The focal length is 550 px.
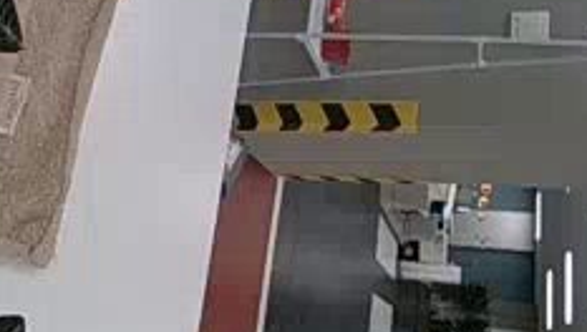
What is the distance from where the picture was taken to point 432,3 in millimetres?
2180

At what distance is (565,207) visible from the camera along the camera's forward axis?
10.491m

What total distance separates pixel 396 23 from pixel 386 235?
5.323 metres

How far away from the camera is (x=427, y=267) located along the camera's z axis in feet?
29.153

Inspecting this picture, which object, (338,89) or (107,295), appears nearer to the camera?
(107,295)

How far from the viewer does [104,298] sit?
302mm

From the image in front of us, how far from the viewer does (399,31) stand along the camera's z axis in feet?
7.165

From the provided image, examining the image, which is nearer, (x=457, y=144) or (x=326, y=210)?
(x=457, y=144)

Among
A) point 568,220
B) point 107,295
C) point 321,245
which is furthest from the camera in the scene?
point 568,220

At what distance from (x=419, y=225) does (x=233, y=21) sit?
27.316 ft

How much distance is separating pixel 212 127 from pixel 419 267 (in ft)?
29.148

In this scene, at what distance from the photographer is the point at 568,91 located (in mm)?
1927

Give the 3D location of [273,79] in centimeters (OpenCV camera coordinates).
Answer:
(-9.0, -35.1, 223.4)

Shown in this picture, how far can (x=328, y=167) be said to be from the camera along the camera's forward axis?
8.796 feet

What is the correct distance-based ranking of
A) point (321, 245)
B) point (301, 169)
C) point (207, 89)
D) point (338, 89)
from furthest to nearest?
point (321, 245) > point (301, 169) > point (338, 89) > point (207, 89)

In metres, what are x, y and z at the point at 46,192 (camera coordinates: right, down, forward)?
(-0.115, 0.012, 0.243)

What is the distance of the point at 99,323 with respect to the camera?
0.297m

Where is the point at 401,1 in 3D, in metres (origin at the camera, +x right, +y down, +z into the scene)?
(0.416, -0.649, 2.225)

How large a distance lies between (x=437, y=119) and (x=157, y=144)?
1.802 m

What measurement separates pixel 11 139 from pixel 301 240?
3400 millimetres

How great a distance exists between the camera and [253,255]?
276.6 cm

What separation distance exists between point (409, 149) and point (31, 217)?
216.2 cm

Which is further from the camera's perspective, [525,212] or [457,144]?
[525,212]
